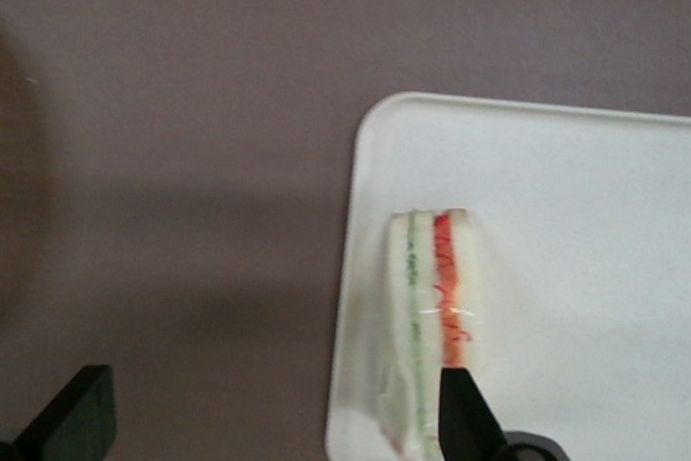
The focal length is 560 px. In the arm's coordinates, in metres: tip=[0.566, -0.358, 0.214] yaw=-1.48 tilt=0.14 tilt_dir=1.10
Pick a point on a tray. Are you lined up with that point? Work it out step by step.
Tray: at (633, 217)
Going straight down, the gripper lands at: (340, 247)
Gap right in the image ~ 0.182 m
Gap up in the image ~ 0.022 m
Image right, in the arm's axes = (cos(yaw), sin(yaw)) = (cos(-1.48), sin(-1.48)) = (0.091, -0.996)
Image up, in the arm's axes = (-sin(yaw), cos(yaw)) = (0.996, 0.091)
Move = gap right * image right + gap up * image up = 0.182 * (0.091, -0.996) + 0.022 * (0.996, 0.091) = (0.038, -0.179) m
Goal = tip + move = (0.566, -0.358) + (0.038, -0.179) = (0.604, -0.537) m
Distance to move = sqrt(0.038**2 + (-0.179)**2) = 0.183 m
Lined up (within 0.02 m)? 0.183 >= 0.02, so no
